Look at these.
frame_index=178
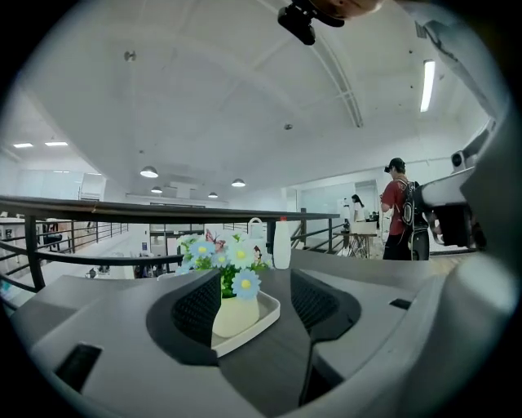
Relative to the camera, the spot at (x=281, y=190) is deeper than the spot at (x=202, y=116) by 2.10 m.
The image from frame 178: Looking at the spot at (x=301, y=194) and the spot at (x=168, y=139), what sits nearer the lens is the spot at (x=168, y=139).
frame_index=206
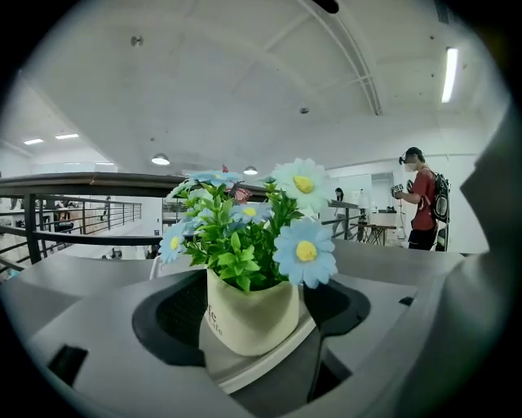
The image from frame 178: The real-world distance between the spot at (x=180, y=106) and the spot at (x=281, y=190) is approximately 4.10 m.
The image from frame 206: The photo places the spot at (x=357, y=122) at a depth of 2.39 m.
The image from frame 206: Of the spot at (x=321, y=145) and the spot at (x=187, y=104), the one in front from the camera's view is the spot at (x=187, y=104).
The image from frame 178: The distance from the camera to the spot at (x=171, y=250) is 6.52 m.
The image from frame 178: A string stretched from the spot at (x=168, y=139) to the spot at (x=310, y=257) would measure 4.70 m.
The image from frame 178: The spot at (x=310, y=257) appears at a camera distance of 0.65 m.
